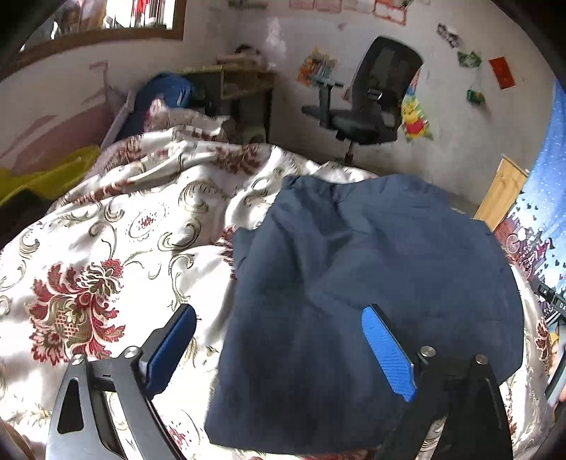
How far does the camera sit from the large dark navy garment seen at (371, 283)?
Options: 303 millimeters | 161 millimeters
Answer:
161 millimeters
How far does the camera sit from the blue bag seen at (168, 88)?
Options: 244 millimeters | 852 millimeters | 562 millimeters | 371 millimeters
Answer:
562 millimeters
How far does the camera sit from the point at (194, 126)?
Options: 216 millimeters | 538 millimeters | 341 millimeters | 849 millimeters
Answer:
538 millimeters
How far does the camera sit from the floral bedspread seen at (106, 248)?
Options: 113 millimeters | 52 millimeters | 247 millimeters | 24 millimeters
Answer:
247 millimeters
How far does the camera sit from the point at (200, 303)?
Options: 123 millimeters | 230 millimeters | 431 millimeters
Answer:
230 millimeters
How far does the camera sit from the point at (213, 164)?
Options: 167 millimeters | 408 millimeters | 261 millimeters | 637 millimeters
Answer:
408 millimeters
